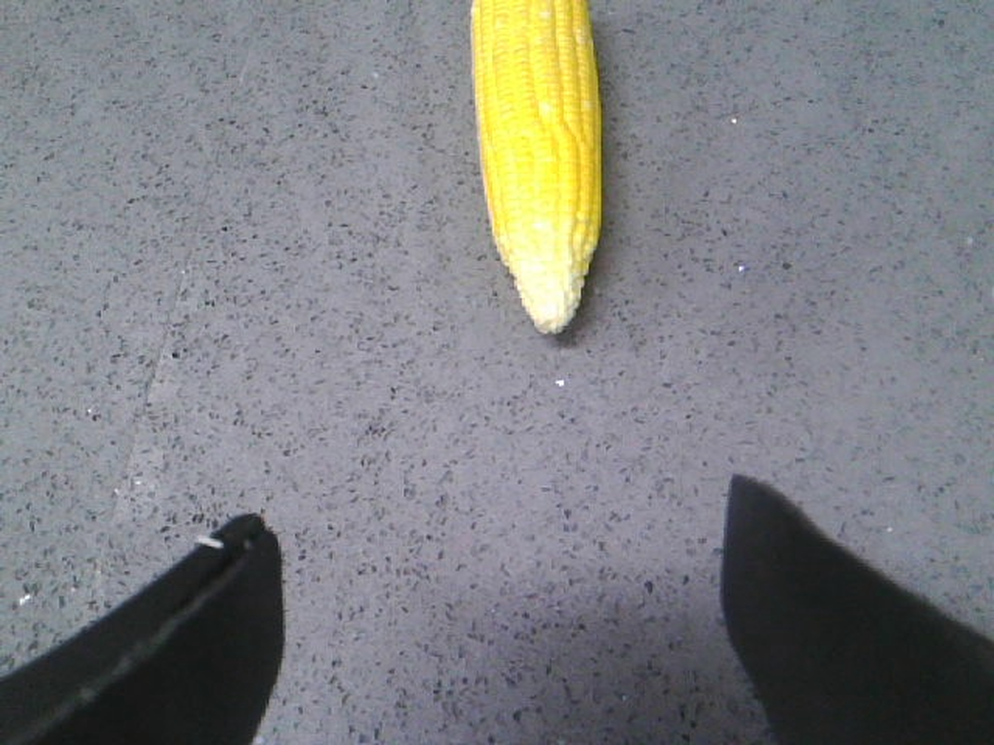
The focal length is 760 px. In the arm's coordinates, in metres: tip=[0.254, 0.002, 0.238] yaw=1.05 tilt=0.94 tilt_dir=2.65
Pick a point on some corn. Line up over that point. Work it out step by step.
Corn: at (533, 45)
Going straight down, the gripper lands at: (534, 703)
Offset right in the picture ≈ 0.011 m
Offset up in the picture ≈ 0.228 m
Picture right, in the arm's axes = (cos(yaw), sin(yaw)) = (cos(1.05), sin(1.05)) = (0.498, 0.867)
Picture up, in the arm's axes = (-sin(yaw), cos(yaw)) = (-0.867, 0.498)
Move = offset right · picture right + offset up · picture up = 0.011 · (0.498, 0.867) + 0.228 · (-0.867, 0.498) = (-0.192, 0.123) m
Goal = tip + move = (0.254, 0.002) + (-0.192, 0.123) = (0.062, 0.125) m
Distance to move = √((-0.192)² + 0.123²) = 0.228 m
Lined up already (within 0.02 m)? 0.228 ≥ 0.02, so no
